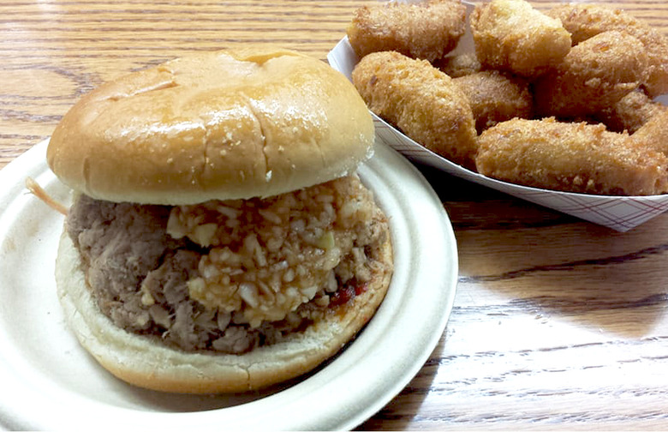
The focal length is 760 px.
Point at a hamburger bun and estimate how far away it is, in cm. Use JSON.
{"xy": [201, 165], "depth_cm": 22.6}
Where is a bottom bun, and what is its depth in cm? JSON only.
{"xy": [207, 366], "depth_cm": 24.1}
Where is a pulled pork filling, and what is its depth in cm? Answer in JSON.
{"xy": [229, 263], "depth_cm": 24.2}
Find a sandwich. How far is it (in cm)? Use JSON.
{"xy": [219, 221], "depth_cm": 24.5}
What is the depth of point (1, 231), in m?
0.290
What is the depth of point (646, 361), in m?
0.260
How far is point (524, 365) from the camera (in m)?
0.256
